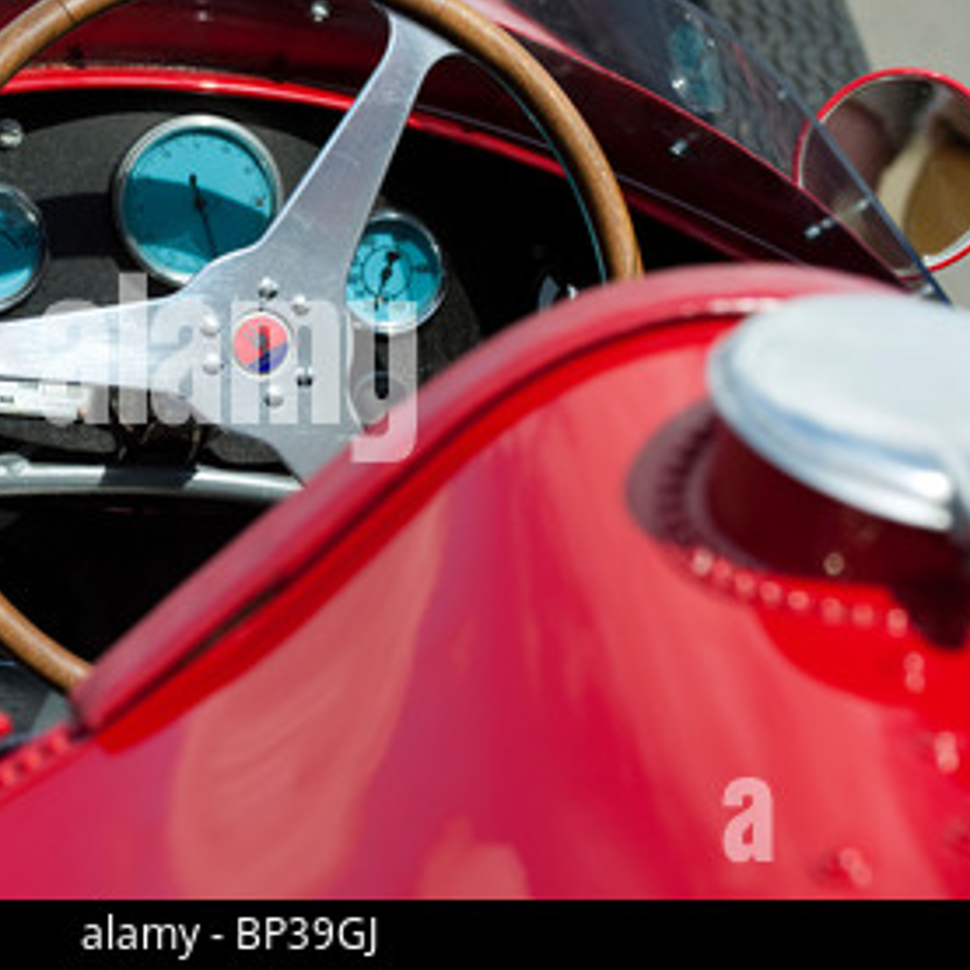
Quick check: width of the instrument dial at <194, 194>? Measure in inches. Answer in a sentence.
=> Measured across, the instrument dial at <194, 194> comes to 4.1 in.
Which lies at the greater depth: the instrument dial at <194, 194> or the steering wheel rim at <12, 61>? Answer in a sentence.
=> Of the instrument dial at <194, 194> and the steering wheel rim at <12, 61>, the more distant from the viewpoint is the instrument dial.
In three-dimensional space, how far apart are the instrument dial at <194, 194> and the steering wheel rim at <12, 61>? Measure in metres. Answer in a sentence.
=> The actual distance between the instrument dial at <194, 194> and the steering wheel rim at <12, 61> is close to 0.255 m.
